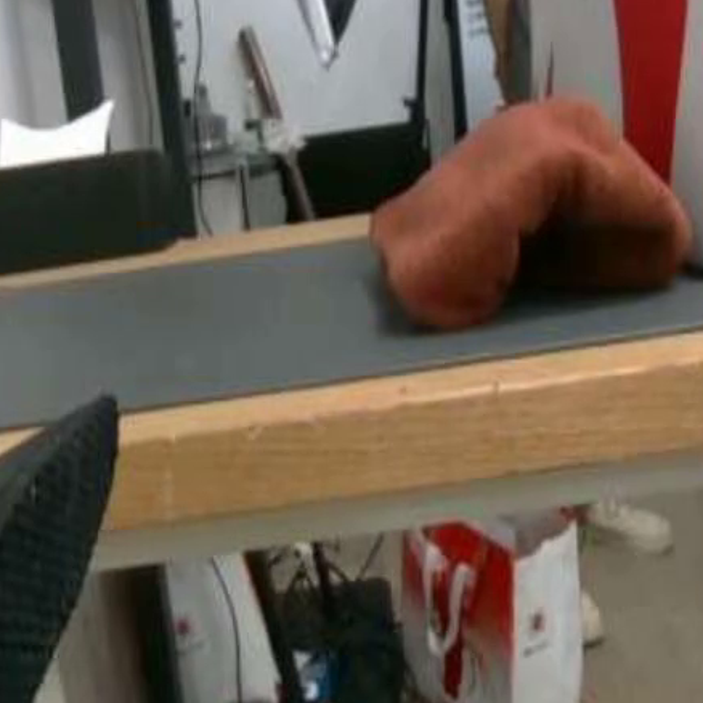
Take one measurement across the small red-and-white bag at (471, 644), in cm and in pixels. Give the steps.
Real span ≈ 33.8 cm
Endpoints: (404, 651), (583, 635)
Span in the image = √((583 - 404)² + (651 - 635)²) = 180 px
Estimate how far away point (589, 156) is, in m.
0.315
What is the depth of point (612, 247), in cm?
33.0
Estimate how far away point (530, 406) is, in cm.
24.3
